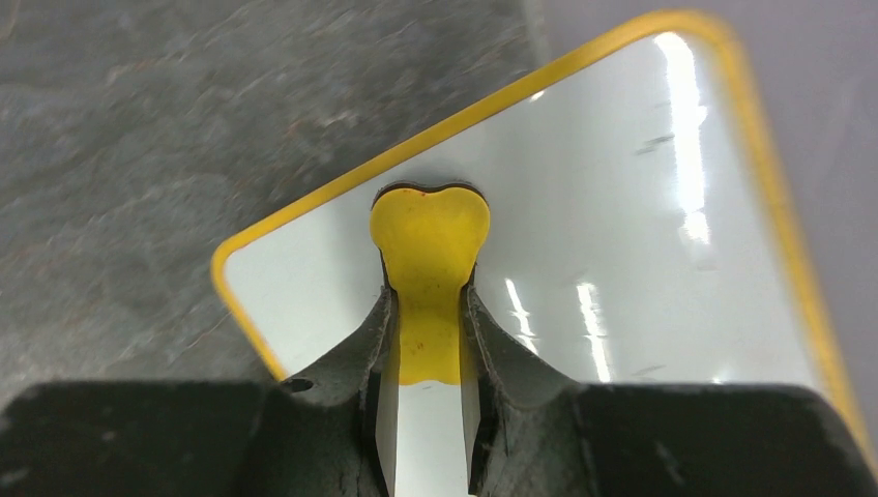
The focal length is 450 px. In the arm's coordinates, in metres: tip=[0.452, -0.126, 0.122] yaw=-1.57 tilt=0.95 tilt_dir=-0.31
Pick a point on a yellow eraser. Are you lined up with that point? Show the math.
Yellow eraser: pixel (430, 250)
Spot straight below the gripper: (432, 300)
Error right in the picture ≈ -0.005 m
Error up in the picture ≈ 0.016 m
Picture right, in the arm's axes = (cos(yaw), sin(yaw)) = (cos(-1.57), sin(-1.57)) = (0.001, -1.000)
Picture up, in the arm's axes = (-sin(yaw), cos(yaw)) = (1.000, 0.001)
Move = error right · picture right + error up · picture up = -0.005 · (0.001, -1.000) + 0.016 · (1.000, 0.001) = (0.016, 0.005) m
New position = tip + move = (0.452, -0.126) + (0.016, 0.005) = (0.468, -0.121) m
Distance to move = √(0.016² + 0.005²) = 0.017 m
Lined up (within 0.02 m)? 0.017 < 0.02, so yes
